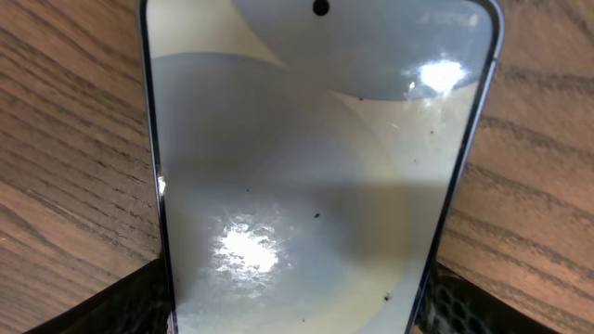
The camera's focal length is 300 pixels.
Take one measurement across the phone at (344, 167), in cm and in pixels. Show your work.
Physical span ≈ 7.7 cm
Edge pixels: (154, 167), (462, 167)
Span in pixels = 462 - 154 = 308 px
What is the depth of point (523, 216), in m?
0.09
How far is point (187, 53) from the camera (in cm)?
6.5
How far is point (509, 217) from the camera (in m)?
0.09
